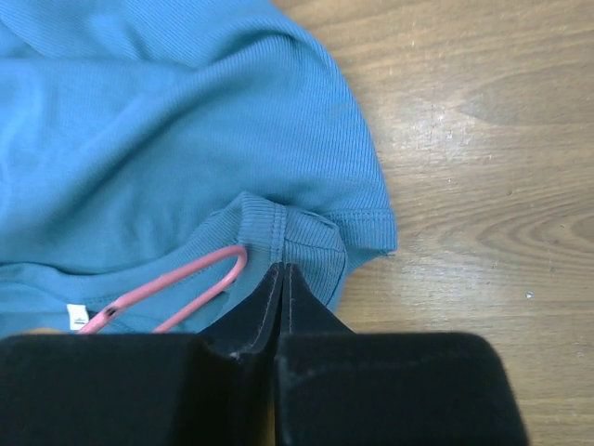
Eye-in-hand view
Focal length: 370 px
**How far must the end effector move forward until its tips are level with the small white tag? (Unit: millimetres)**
16mm ahead.

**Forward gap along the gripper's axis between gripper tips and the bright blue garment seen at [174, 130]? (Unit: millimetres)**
Close to 66mm.

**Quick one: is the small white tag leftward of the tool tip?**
Yes

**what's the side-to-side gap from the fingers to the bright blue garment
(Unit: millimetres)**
53mm to the left to line up with the bright blue garment.

